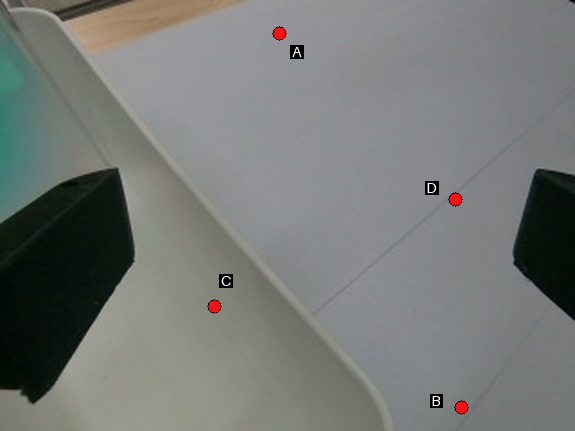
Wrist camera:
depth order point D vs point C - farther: Point D.
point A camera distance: 15.2 in.
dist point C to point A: 11.3 in.
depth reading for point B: 8.0 in.
